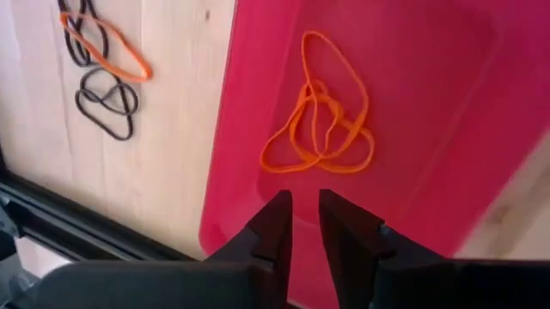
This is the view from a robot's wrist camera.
Prompt: Tell which is farther away: point (303, 239) or the red basket at (430, 112). Tell me briefly.
Response: It's point (303, 239).

Prompt: How far from the camera would you say point (496, 185) is? Tell me briefly.
Response: About 166 mm.

Prompt: Tell me the distance from the viewpoint to point (70, 58). Tell me briefly.
Response: Maybe 245 mm.

Prompt: What distance separates point (510, 102) from the camera? Tell me briefly.
Response: Somewhere near 150 mm.

Prompt: i need the depth for point (123, 37)
Tell me briefly.
Response: Roughly 218 mm from the viewpoint.

Prompt: dist point (363, 111) to the red basket at (430, 112)? Tell me briefly.
Response: Straight line: 38 mm.

Prompt: what is distance of point (45, 187) to the camera
Tell me briefly.
Response: Somewhere near 331 mm.

